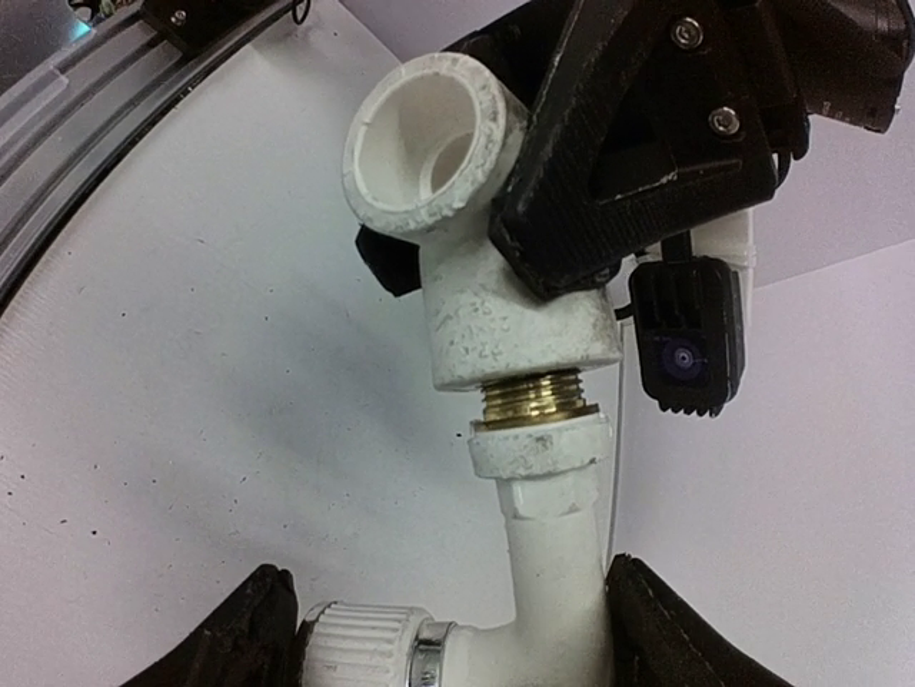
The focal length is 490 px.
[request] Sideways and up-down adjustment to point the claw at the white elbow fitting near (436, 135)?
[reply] 0.4 cm to the left / 8.4 cm up
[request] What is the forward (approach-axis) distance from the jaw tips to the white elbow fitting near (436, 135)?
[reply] 3.1 cm
